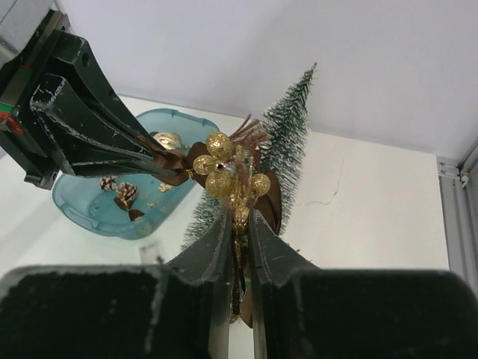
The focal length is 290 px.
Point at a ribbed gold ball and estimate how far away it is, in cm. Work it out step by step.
Location: (261, 182)
Edges: (261, 173), (261, 195)
Size in the image = 195 - 173 = 22 px
Real size ≈ 1.2 cm
Distance = focal length × real size / size in the image = 290 × 1.2 / 22 = 15.8 cm
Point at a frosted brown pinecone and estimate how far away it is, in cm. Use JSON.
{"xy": [107, 182], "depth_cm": 68.0}
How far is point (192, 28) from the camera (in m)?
0.75
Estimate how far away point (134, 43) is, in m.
0.85
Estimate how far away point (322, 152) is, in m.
0.76
